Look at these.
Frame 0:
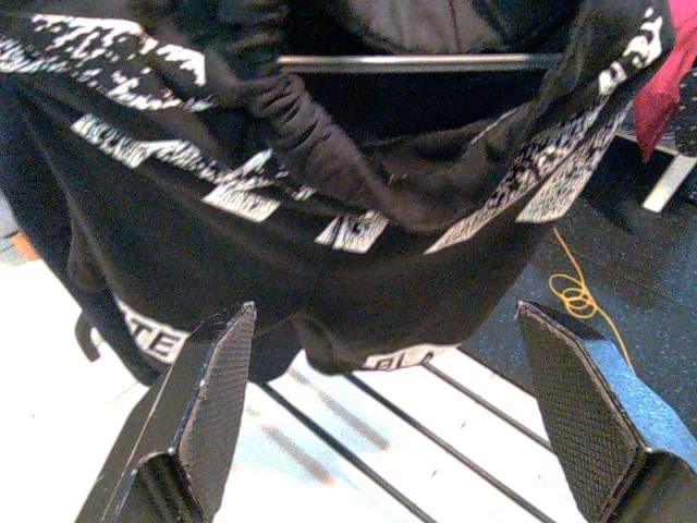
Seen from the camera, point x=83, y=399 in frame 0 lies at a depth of 86 cm.
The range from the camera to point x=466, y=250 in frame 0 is 34 cm.
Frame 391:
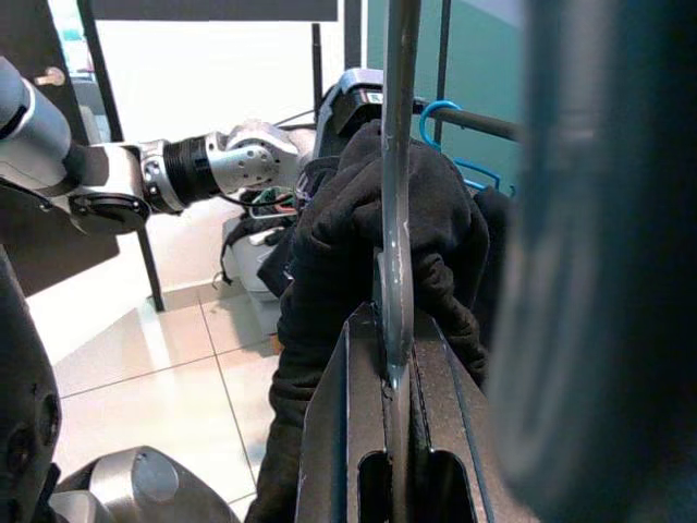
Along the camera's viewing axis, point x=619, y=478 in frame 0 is 7 cm out.
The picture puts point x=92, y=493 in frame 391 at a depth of 32 cm.
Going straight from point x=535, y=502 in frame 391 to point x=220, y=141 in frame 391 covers 41 cm.
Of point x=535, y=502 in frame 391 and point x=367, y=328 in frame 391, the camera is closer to point x=535, y=502 in frame 391.
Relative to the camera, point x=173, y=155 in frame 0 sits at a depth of 23 cm.
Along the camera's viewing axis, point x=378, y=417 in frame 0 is 81 cm out.
